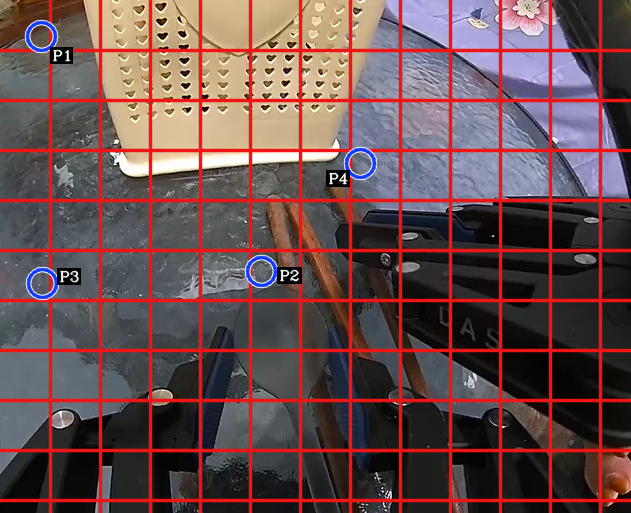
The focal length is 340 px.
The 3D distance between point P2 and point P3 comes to 0.110 m.
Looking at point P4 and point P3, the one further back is point P4.
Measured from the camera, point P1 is 0.274 m away.
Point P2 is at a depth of 0.153 m.
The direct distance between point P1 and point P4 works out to 0.480 m.
